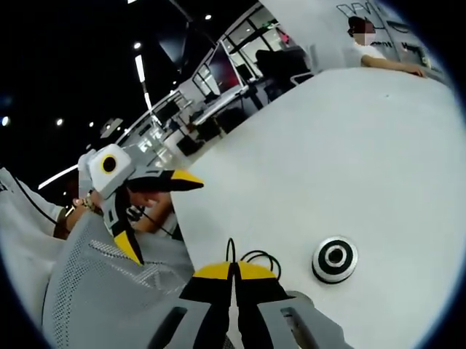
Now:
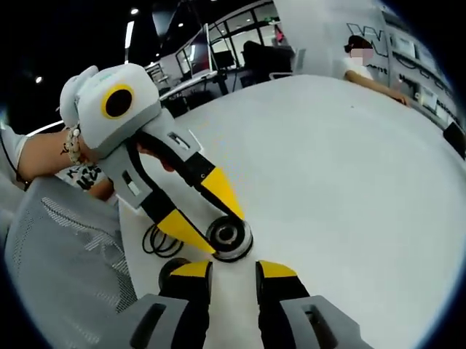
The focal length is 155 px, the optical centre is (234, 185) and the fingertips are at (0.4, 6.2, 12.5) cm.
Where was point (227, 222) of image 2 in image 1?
[335, 244]
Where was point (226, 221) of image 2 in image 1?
[335, 243]
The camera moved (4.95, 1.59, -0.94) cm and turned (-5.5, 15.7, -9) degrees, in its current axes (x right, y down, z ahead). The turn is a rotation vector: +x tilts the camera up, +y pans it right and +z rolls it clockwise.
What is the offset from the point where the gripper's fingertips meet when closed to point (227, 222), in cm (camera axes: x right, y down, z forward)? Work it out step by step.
Match in image 1: (335, 244)
Lens distortion: too large to triangulate
Depth ~ 13.6 cm
Right of the camera = (x - centre x) * depth / focal length = (227 - 234) * 13.6 / 155 = -0.6 cm
Down from the camera = (y - centre y) * depth / focal length = (222 - 185) * 13.6 / 155 = 3.2 cm
From the fingertips = (right, down, depth) - fingertips = (-0.6, 3.2, 13.6) - (0.4, 6.2, 12.5) = (-1.0, -3.0, 1.1) cm
Between the fingers? no
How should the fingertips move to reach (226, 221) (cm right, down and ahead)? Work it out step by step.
Match in image 1: (335, 243)
Lens distortion: too large to triangulate
Depth ~ 13.7 cm
Right of the camera = (x - centre x) * depth / focal length = (226 - 234) * 13.7 / 155 = -0.7 cm
Down from the camera = (y - centre y) * depth / focal length = (221 - 185) * 13.7 / 155 = 3.2 cm
From the fingertips = (right, down, depth) - fingertips = (-0.7, 3.2, 13.7) - (0.4, 6.2, 12.5) = (-1.1, -3.0, 1.2) cm
Between the fingers? no
